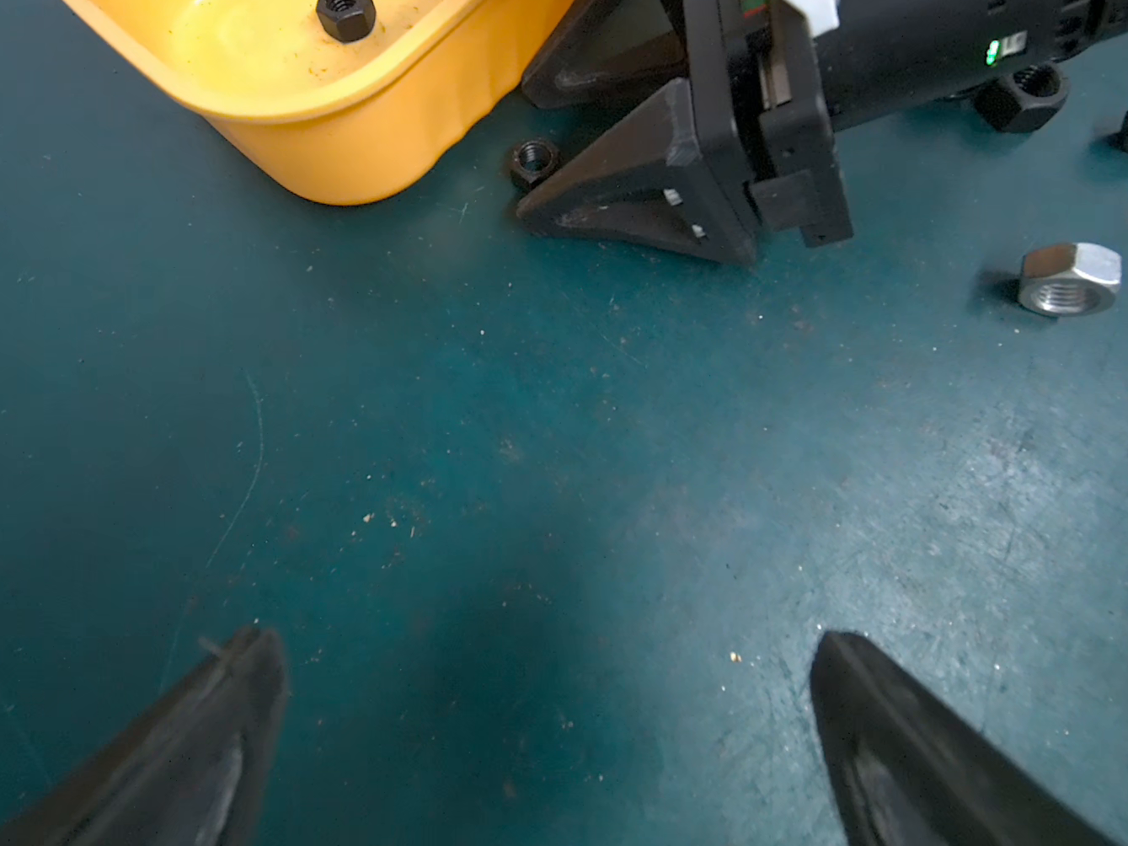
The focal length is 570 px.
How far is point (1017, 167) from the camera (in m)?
0.210
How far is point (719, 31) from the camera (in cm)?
14.9
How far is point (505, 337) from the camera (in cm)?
19.5
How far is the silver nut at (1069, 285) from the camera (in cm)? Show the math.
True span ≈ 2.4 cm
Edges: (1069, 243), (1069, 315)
Span in the image = 315 - 243 = 72 px
Depth = focal length · true span / span in the image = 570 · 2.4 / 72 = 19.0 cm
